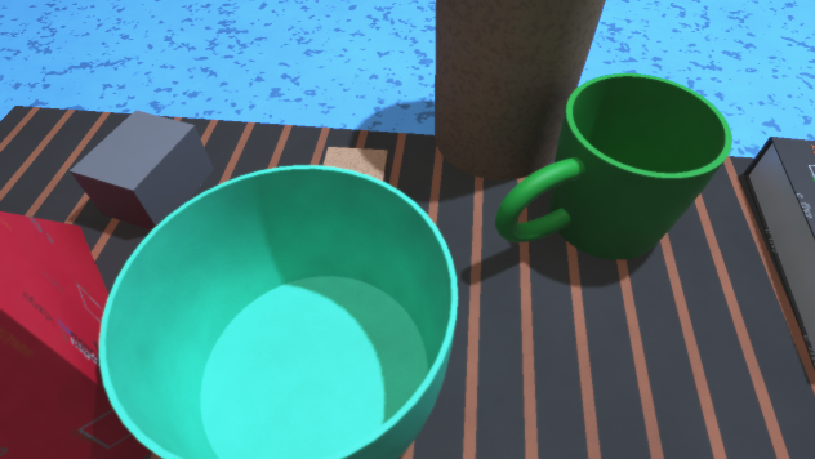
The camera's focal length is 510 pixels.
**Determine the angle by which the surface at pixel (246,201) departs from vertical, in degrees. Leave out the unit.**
1

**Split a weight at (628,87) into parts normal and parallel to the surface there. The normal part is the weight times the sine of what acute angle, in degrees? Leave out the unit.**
1

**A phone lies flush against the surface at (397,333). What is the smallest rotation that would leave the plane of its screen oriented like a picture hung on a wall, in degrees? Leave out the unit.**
90

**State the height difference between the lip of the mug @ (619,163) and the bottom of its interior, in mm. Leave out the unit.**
66

